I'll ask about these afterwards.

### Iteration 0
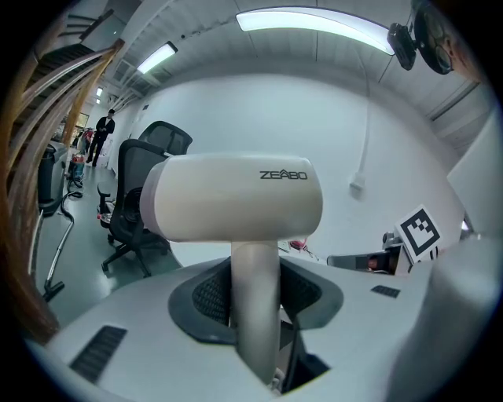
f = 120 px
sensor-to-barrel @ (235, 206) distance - 8.2 centimeters.

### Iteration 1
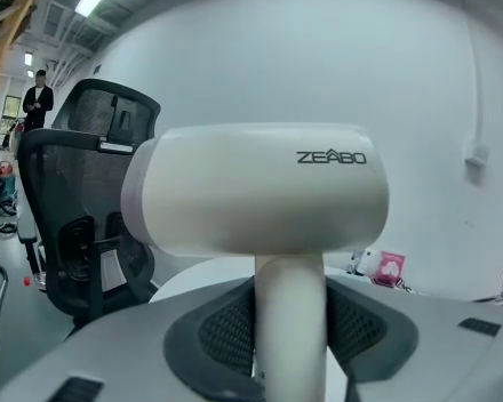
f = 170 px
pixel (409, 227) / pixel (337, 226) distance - 63.4 centimeters.

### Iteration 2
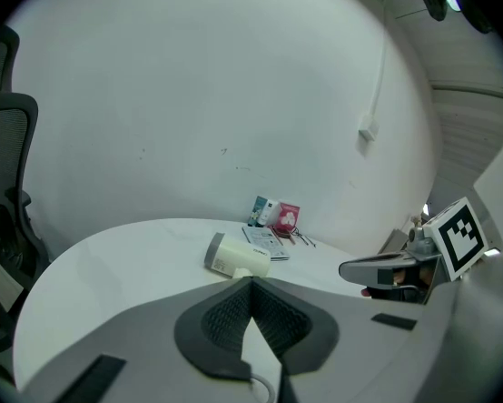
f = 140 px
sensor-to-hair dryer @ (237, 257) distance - 21.8 centimeters.
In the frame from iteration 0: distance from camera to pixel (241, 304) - 7.9 centimeters.
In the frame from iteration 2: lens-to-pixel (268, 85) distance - 35.6 centimeters.
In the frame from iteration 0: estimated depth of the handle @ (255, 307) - 7.6 centimeters.
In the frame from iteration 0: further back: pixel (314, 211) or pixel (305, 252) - Pixel (305, 252).
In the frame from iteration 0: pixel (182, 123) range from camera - 115.1 centimeters.
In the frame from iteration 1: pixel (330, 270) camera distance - 53.1 centimeters.
